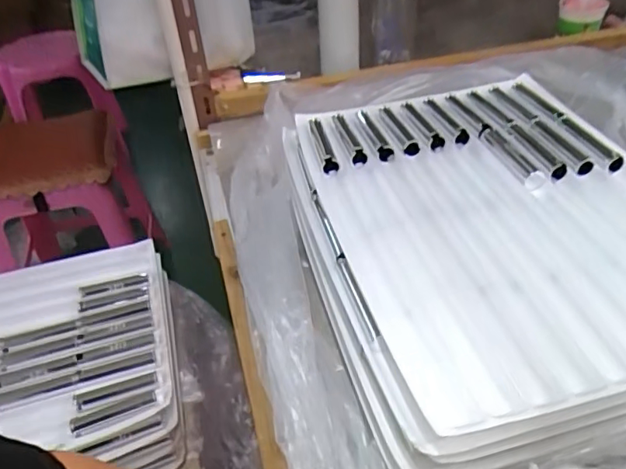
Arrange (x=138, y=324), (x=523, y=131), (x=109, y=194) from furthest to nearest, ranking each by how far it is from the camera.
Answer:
(x=109, y=194) > (x=138, y=324) > (x=523, y=131)

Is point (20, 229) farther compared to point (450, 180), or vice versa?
point (20, 229)

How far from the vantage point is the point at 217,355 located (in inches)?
32.38

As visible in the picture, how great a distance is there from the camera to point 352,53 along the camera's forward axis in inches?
39.78

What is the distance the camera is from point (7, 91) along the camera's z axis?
1.733 meters

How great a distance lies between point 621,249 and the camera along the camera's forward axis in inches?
17.90

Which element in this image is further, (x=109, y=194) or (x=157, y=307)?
(x=109, y=194)

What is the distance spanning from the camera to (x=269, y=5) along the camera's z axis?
1238 millimetres

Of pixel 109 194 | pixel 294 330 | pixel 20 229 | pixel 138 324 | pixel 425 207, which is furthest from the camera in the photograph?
pixel 20 229

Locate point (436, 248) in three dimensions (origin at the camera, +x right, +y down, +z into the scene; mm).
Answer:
(108, 13, 469)

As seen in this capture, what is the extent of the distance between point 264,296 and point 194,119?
46.0cm

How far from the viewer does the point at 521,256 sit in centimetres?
44.3

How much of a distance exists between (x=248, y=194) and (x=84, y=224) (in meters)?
1.091

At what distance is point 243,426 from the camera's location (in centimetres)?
76.4

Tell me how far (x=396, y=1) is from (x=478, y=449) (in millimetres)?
722

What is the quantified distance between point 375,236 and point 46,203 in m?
0.897

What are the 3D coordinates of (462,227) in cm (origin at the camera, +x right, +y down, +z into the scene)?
(13.3, -0.6, 47.6)

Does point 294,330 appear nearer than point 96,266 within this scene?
Yes

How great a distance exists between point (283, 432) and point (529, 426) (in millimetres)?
174

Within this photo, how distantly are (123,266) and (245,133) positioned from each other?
0.264m

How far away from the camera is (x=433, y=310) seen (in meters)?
0.426

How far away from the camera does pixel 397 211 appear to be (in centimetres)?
52.5

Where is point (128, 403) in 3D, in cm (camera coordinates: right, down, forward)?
(-20.5, 18.8, 61.1)
